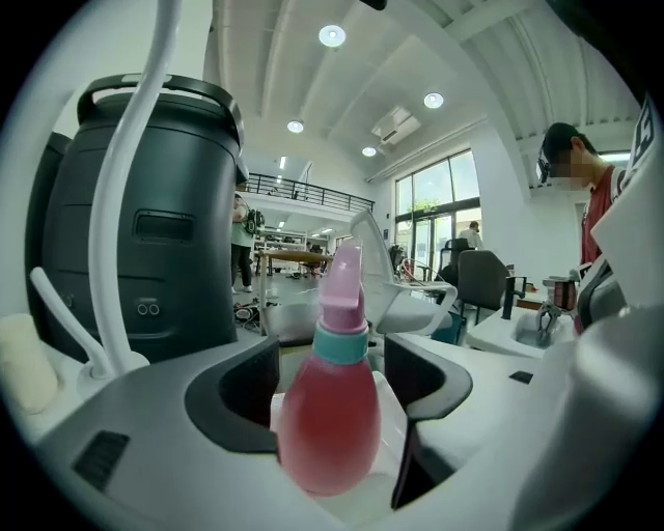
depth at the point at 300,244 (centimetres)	562.1
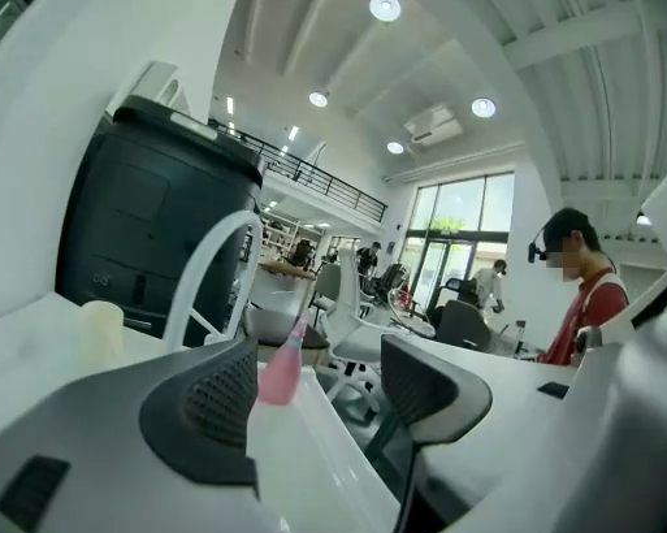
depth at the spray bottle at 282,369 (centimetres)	38.8
